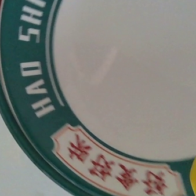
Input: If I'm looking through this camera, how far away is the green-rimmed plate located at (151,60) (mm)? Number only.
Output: 132
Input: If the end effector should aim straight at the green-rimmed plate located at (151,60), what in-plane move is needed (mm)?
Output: right 42, up 25
